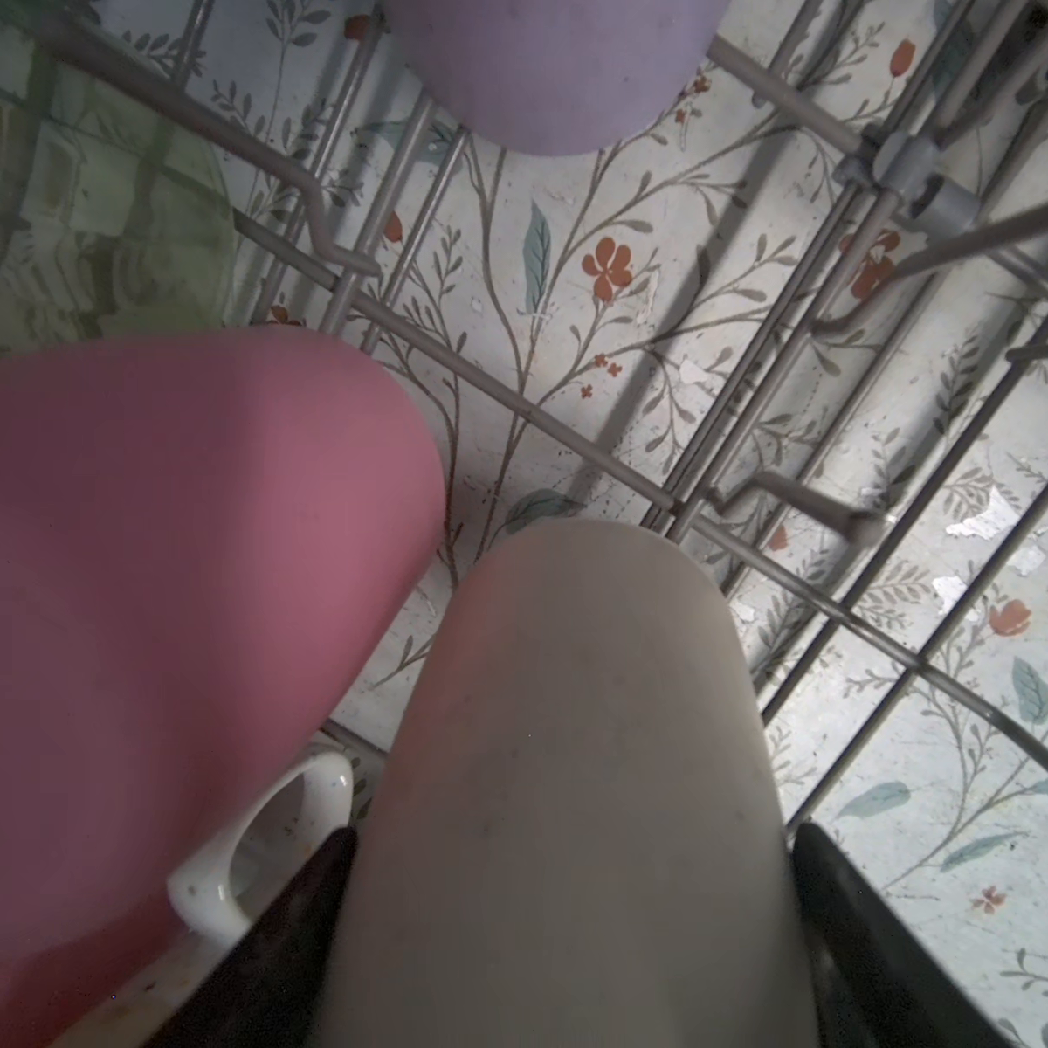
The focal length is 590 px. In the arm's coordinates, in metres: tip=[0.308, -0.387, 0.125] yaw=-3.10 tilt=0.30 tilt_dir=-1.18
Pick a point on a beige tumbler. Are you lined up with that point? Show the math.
Beige tumbler: at (574, 904)
Spot straight below the gripper: (600, 620)
Gap right in the picture ≈ 0.004 m
Gap up in the picture ≈ 0.017 m, after correcting for the viewing angle (in raw pixels, the point is below the landing spot)
Picture right, in the arm's axes = (cos(yaw), sin(yaw)) = (cos(-3.10), sin(-3.10)) = (-0.999, -0.042)
Picture up, in the arm's axes = (-sin(yaw), cos(yaw)) = (0.042, -0.999)
Move = gap right × picture right + gap up × picture up = 0.004 × (-0.999, -0.042) + 0.017 × (0.042, -0.999) = (-0.003, -0.017) m
Target = tip + move = (0.308, -0.387) + (-0.003, -0.017) = (0.305, -0.404) m
Distance to move = √((-0.003)² + (-0.017)²) = 0.017 m
Lined up (within 0.02 m)? 0.017 < 0.02, so yes
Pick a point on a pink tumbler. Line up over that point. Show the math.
Pink tumbler: at (79, 561)
Spot straight below the gripper: (600, 620)
Gap right in the picture ≈ -0.044 m
Gap up in the picture ≈ 0.053 m
Picture right, in the arm's axes = (cos(yaw), sin(yaw)) = (cos(-3.10), sin(-3.10)) = (-0.999, -0.042)
Picture up, in the arm's axes = (-sin(yaw), cos(yaw)) = (0.042, -0.999)
Move = gap right × picture right + gap up × picture up = -0.044 × (-0.999, -0.042) + 0.053 × (0.042, -0.999) = (0.046, -0.051) m
Target = tip + move = (0.308, -0.387) + (0.046, -0.051) = (0.354, -0.438) m
Distance to move = √(0.046² + (-0.051)²) = 0.069 m
Lined up to begin with (within 0.02 m)? 0.069 ≥ 0.02, so no
